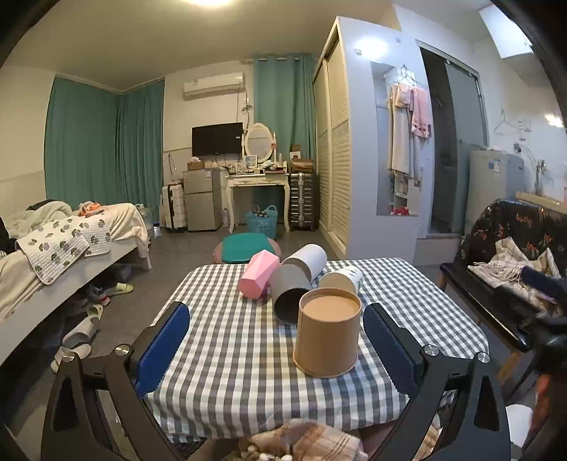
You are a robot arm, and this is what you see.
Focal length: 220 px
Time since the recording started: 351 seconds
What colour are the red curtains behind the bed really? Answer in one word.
Green
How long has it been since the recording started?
It has been 351 seconds since the recording started.
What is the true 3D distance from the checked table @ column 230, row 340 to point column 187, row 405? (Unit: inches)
About 4.8in
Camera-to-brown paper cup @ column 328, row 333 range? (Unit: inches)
About 8.2in
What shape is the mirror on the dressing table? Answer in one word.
Oval
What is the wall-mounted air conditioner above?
The television
